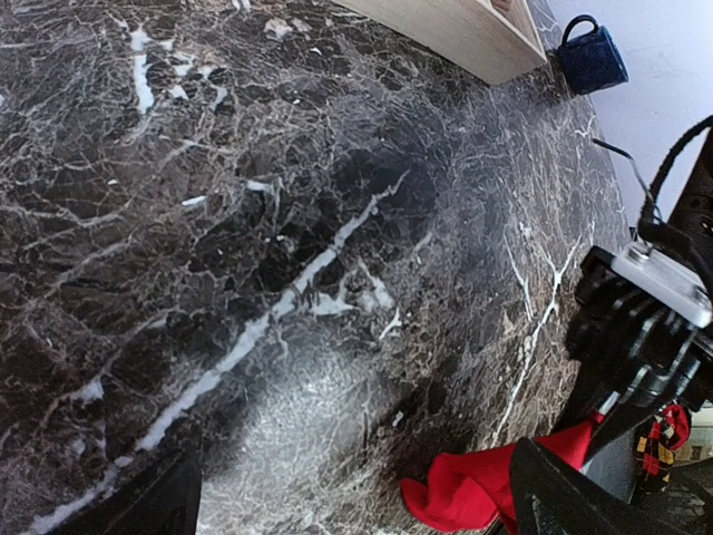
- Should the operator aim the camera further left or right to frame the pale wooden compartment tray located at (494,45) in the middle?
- right
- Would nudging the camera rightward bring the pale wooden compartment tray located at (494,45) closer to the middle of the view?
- yes
